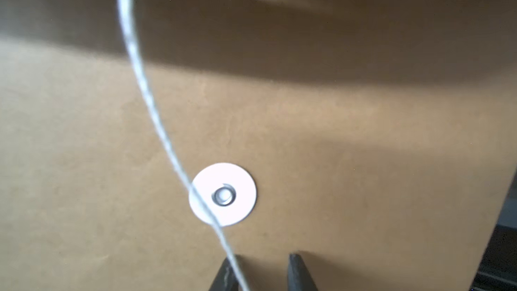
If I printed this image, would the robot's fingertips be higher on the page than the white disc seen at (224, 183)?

no

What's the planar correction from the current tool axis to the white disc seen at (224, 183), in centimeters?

left 1.6 centimeters; up 3.4 centimeters

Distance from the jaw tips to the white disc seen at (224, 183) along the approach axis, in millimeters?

8 millimeters

